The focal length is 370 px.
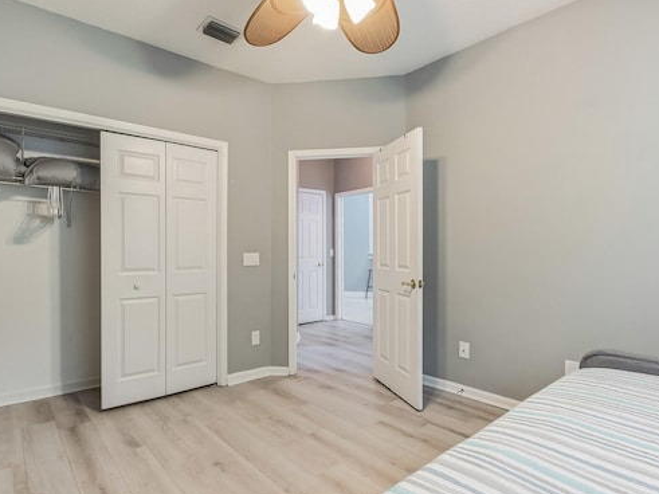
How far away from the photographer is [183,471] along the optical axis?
5.89 feet

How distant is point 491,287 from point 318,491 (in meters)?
1.81

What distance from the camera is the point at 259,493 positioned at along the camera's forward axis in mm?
1665

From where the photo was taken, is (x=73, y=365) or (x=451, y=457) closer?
(x=451, y=457)

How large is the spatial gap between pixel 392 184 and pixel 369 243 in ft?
18.1

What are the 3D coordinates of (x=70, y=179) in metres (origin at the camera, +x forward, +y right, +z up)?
(2.52, -1.86, 0.48)

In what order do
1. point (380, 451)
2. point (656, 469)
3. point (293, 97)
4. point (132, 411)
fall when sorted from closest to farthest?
point (656, 469) < point (380, 451) < point (132, 411) < point (293, 97)

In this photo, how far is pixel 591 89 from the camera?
2.31 meters

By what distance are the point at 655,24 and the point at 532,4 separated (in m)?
0.64

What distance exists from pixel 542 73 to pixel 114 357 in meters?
3.44

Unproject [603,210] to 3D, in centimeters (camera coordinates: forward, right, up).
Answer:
(227, 157, 21)

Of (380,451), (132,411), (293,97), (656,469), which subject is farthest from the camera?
(293,97)

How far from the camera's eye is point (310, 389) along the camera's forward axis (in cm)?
295

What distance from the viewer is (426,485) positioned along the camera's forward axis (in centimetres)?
71

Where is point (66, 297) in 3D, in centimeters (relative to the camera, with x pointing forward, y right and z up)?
(269, -202, -39)

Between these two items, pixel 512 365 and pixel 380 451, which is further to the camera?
pixel 512 365

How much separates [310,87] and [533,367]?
9.13 feet

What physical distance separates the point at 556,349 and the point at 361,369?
1634mm

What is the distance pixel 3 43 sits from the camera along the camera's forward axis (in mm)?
2089

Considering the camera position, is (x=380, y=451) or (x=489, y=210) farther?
(x=489, y=210)

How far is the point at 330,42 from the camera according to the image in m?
2.68

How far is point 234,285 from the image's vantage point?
310 cm

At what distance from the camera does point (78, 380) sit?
2730 mm
